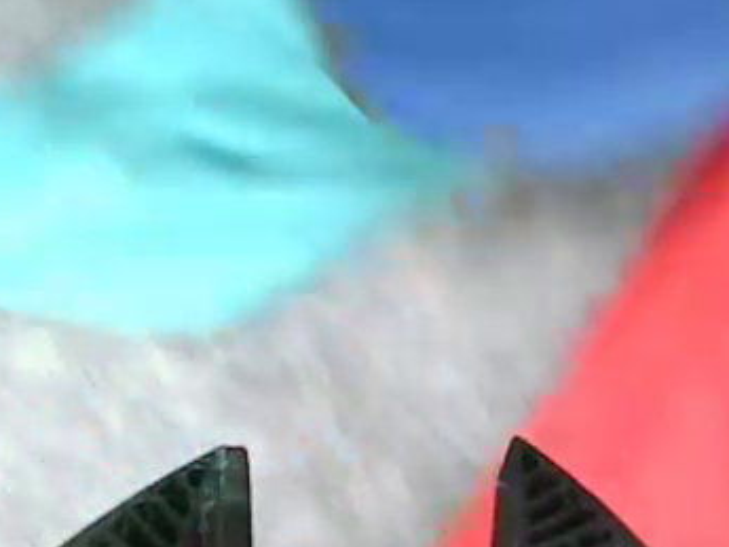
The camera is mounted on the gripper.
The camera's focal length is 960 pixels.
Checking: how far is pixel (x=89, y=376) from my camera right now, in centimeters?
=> 19.0 centimeters
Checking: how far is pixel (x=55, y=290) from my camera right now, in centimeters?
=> 18.2 centimeters
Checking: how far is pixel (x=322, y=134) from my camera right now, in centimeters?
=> 17.3 centimeters
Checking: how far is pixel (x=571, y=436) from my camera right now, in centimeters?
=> 20.3 centimeters
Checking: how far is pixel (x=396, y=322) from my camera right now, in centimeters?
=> 19.0 centimeters
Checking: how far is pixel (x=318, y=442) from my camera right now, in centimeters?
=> 20.0 centimeters
